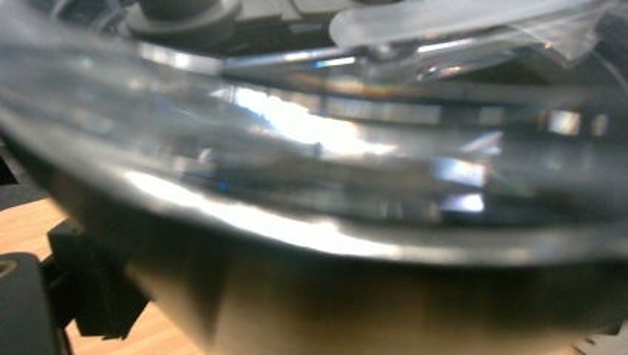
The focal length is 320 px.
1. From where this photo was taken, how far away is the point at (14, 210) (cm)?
39.3 cm or so.
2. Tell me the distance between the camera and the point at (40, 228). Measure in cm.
Around 37.4 cm.
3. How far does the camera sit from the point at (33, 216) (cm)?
It's 38.7 cm away.
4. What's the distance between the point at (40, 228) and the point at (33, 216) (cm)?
Best guess: 2.8 cm.
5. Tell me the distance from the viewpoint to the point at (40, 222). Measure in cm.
About 38.0 cm.
